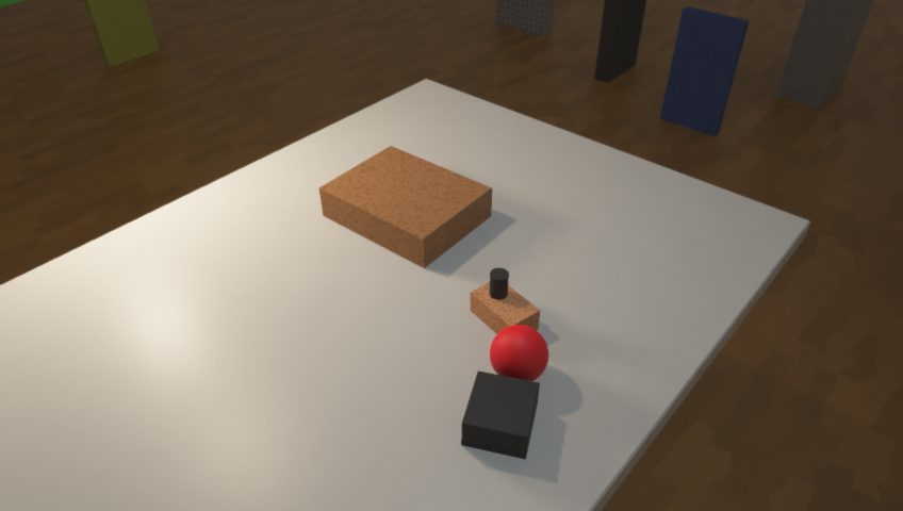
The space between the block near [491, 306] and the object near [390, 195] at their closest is 8.8 centimeters.
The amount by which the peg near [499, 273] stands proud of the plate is 2.8 centimeters.
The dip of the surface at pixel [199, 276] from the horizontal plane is 0 deg.
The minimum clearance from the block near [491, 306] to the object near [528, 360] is 1.0 centimeters.
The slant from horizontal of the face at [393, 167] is 0 deg.
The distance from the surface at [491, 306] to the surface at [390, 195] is 21.7 centimeters.
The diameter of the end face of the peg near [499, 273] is 2.0 centimeters.
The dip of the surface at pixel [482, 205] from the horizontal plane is 90 deg.
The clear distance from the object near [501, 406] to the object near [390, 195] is 19.3 centimeters.
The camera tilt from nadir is 51 deg.
